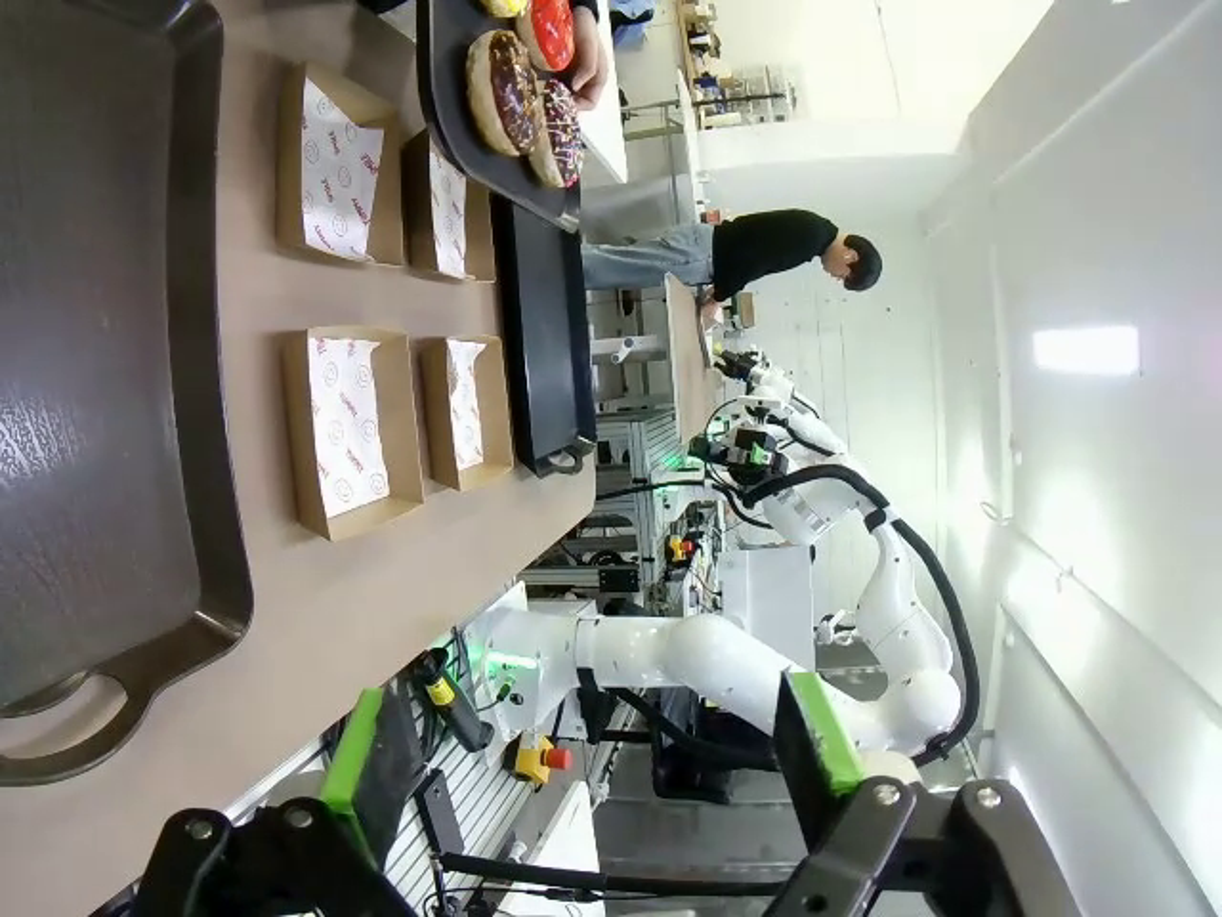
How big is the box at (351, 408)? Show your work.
True span: about 15.8 cm
Opposite edges: (343, 326), (363, 532)
Span in pixels = sqrt((363 - 343)^2 + (532 - 326)^2) = 207 px
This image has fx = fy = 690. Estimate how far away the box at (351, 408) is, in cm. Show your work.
Depth = focal length * true span / span in pixels = 690 * 15.8 / 207 = 52.7 cm
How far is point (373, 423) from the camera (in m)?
0.542
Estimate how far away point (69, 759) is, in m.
0.218
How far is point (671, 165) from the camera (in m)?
3.771
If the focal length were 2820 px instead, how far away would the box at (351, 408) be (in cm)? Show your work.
Depth = focal length * true span / span in pixels = 2820 * 15.8 / 207 = 215.2 cm
